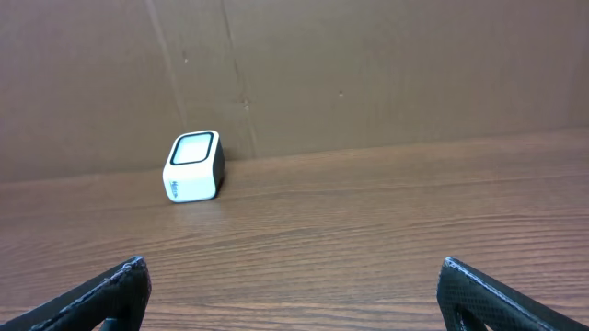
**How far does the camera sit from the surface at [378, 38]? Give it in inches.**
It's 20.9 inches away.

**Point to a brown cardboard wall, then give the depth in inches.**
[368, 74], 22.1 inches

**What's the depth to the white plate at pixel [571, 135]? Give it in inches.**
The camera can't see the white plate from here.

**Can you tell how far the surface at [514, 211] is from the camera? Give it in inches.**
Estimated at 14.9 inches.

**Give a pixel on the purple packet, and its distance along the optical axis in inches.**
I can't answer that: there isn't a purple packet in the photo.

